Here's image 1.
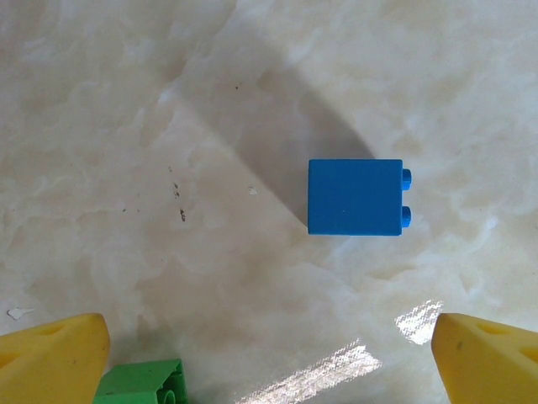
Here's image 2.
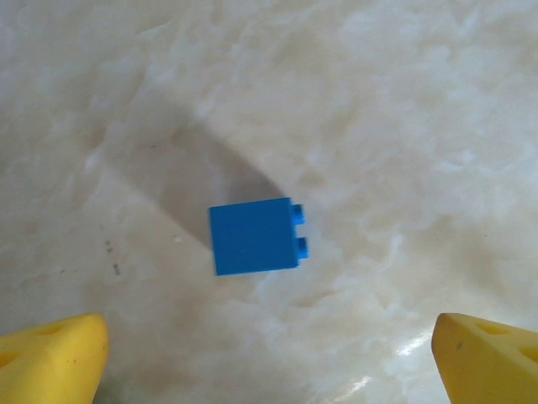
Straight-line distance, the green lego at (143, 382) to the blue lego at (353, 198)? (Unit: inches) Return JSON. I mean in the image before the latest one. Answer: {"result_in": 5.2}
